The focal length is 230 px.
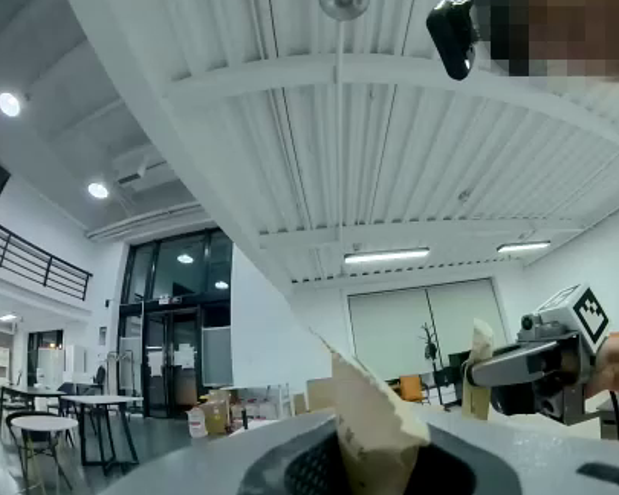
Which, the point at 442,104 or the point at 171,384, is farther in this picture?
the point at 171,384

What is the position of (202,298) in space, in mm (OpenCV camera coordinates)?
(-2555, 1132, 5334)

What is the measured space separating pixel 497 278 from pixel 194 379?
7477 millimetres

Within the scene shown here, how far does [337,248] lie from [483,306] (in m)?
3.796

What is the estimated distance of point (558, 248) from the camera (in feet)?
11.048

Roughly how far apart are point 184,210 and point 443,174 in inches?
233.32

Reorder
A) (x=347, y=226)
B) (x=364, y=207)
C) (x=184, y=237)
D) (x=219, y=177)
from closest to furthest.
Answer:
1. (x=219, y=177)
2. (x=364, y=207)
3. (x=347, y=226)
4. (x=184, y=237)

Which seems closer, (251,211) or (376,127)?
(376,127)

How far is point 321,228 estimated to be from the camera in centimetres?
302.6

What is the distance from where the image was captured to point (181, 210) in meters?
5.904

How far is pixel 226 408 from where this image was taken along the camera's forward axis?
11.128 ft

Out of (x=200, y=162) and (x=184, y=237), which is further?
(x=184, y=237)

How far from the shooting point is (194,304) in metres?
5.316

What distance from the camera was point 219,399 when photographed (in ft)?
11.738

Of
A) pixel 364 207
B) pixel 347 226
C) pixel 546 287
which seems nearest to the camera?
pixel 364 207

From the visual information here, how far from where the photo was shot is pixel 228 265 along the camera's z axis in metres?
5.766

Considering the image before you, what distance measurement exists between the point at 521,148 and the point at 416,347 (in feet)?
12.976

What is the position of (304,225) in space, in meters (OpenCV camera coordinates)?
(-0.060, -0.278, 2.943)

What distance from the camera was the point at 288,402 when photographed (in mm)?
3636

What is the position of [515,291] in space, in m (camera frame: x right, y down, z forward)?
(4.923, 0.896, 4.095)

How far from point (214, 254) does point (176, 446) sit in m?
4.356

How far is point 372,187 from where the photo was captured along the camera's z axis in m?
2.331

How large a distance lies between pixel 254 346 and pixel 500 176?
492.2cm
